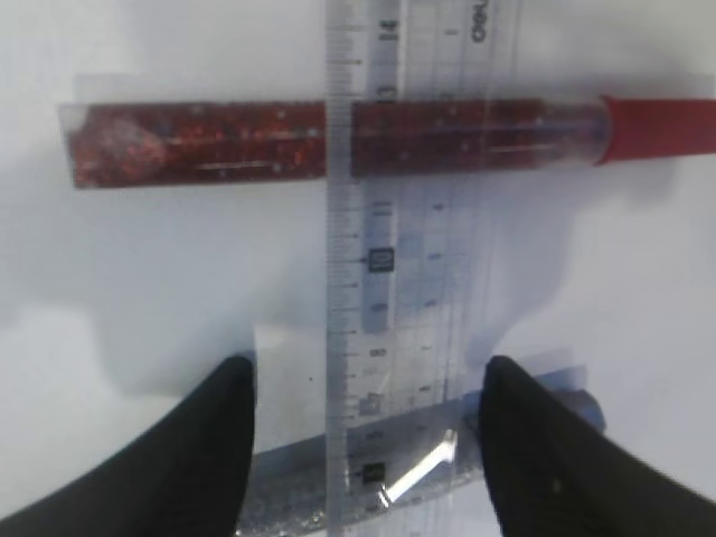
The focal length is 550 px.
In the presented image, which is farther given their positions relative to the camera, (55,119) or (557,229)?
(557,229)

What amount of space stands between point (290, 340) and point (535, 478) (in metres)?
0.056

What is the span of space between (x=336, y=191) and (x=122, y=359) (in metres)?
0.055

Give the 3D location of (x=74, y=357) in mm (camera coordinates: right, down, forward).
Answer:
(-56, 21, 110)

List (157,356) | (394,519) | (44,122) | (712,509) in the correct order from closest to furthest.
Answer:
(712,509)
(44,122)
(157,356)
(394,519)

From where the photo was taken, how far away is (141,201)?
10.3 cm

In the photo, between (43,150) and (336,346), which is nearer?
(43,150)

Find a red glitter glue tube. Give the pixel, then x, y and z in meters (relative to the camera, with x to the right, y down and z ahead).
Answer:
[225,139], at (-0.023, -0.019, 0.094)

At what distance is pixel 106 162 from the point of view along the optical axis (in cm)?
9.1

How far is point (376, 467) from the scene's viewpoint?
0.128m

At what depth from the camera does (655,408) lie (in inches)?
6.12

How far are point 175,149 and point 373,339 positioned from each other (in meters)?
0.060

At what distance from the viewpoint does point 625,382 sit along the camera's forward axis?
149 millimetres

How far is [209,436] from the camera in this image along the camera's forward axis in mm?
89

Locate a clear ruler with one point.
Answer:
[414,224]

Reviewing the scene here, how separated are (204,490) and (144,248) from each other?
46 millimetres

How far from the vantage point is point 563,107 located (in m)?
0.109

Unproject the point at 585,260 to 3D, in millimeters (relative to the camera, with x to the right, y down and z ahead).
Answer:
(54, 2, 132)

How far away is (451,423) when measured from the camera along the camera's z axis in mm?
137
